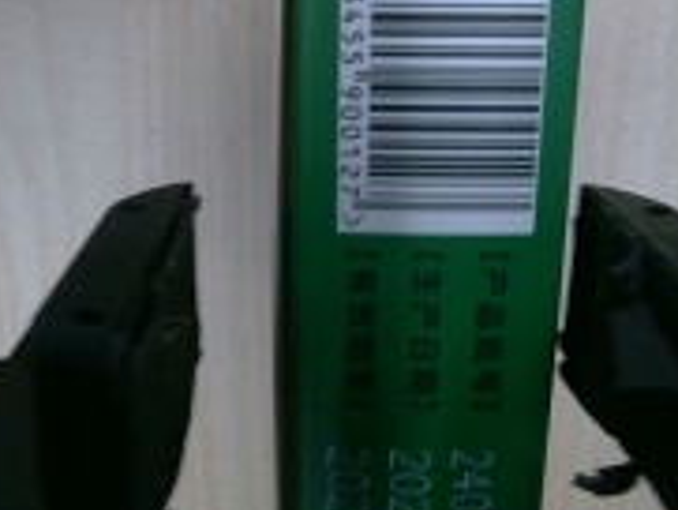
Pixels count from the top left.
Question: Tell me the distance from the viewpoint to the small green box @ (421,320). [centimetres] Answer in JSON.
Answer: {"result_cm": 9.9}

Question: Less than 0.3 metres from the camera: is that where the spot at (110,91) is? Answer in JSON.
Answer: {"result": true}

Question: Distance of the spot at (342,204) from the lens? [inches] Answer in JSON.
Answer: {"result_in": 3.8}

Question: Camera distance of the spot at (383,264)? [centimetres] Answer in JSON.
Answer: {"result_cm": 9.7}

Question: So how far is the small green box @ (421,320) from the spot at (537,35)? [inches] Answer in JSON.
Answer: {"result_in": 1.4}

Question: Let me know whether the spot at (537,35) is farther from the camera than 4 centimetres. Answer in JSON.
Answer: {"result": true}

